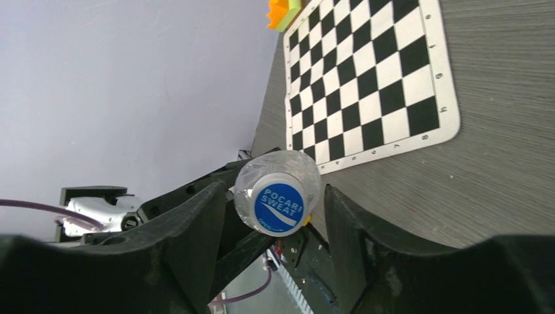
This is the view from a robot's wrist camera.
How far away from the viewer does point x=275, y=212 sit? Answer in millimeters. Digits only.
138
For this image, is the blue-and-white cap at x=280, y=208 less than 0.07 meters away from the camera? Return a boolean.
false
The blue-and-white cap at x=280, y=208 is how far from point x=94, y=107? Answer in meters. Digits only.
0.671
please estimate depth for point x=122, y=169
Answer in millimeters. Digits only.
711
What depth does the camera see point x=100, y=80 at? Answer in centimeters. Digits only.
62.6
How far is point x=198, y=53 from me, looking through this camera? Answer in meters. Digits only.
0.684
